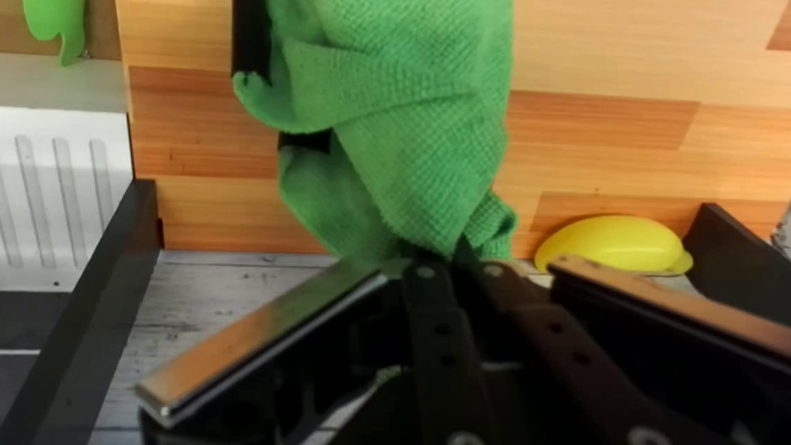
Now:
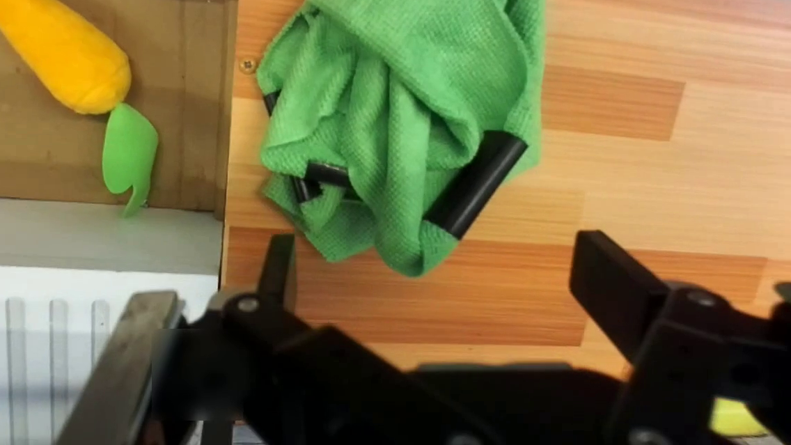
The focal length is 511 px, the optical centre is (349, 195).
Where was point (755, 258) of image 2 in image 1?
[684, 102]
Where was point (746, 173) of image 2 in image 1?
[678, 6]
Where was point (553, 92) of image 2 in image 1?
out of view
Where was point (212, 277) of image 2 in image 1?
[122, 115]
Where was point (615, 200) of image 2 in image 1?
[527, 38]
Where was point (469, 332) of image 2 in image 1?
hidden
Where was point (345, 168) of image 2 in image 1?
moved
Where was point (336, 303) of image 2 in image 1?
[241, 142]
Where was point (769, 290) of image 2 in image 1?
[698, 137]
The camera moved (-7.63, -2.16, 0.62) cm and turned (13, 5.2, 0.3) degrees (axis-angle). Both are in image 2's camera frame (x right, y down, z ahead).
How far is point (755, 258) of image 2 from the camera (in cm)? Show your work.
Match in image 1: (684, 102)
Lens distortion: small
With the camera's turn undone = (684, 102) rotated by (-13, -5.2, -0.3) degrees = (617, 219)
Disparity in x = 617 − 755 = -138 px
Pixels from centre = 617 − 349 = 268 px
Depth = (focal length × move right − pixels from centre × move ahead) ÷ disparity = (511 × (-7.63) − 268 × 0.62) ÷ (-138) = (-3898.93 − 166.16) ÷ (-138) = -4065.09 ÷ (-138) = 29.5 cm
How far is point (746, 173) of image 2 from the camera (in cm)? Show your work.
Match in image 1: (678, 6)
Lens distortion: small
With the camera's turn undone = (678, 6) rotated by (-13, -5.2, -0.3) degrees = (600, 134)
Disparity in x = 600 − 746 = -146 px
Pixels from centre = 600 − 349 = 251 px
Depth = (focal length × move right − pixels from centre × move ahead) ÷ disparity = (511 × (-7.63) − 251 × 0.62) ÷ (-146) = (-3898.93 − 155.62) ÷ (-146) = -4054.55 ÷ (-146) = 27.8 cm
